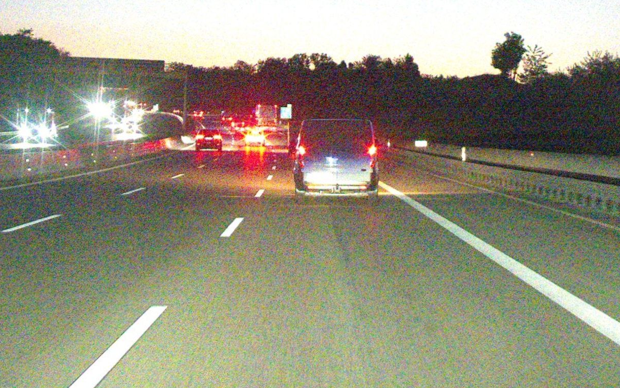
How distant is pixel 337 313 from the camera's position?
616 inches

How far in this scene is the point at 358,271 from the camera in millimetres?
20154

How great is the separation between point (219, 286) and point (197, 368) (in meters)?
6.48

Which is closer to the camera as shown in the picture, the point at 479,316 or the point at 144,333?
the point at 144,333

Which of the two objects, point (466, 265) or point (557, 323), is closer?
point (557, 323)

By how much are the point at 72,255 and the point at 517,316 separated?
8.26 metres

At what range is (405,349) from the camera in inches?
509

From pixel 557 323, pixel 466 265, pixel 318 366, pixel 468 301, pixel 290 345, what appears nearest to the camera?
pixel 318 366

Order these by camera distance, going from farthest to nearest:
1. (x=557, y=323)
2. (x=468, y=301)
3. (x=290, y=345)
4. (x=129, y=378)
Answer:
(x=468, y=301), (x=557, y=323), (x=290, y=345), (x=129, y=378)

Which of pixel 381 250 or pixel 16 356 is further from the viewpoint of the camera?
pixel 381 250

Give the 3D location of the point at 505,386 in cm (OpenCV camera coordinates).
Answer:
(122, 119, 1091)

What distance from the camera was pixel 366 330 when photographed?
46.3 feet

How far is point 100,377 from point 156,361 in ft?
2.71

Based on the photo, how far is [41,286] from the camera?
58.3 ft

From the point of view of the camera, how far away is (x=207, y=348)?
42.2ft

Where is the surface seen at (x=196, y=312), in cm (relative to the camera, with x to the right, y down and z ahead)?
(-100, 104, 1542)

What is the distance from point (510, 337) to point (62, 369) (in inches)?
151

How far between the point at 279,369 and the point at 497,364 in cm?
155

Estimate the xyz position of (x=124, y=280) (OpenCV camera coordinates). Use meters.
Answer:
(-1.97, 0.91, 18.69)

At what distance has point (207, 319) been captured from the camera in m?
14.9

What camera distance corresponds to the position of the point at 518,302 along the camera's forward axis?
16699 millimetres

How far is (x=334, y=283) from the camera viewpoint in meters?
18.5

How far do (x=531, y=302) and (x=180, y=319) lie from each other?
146 inches
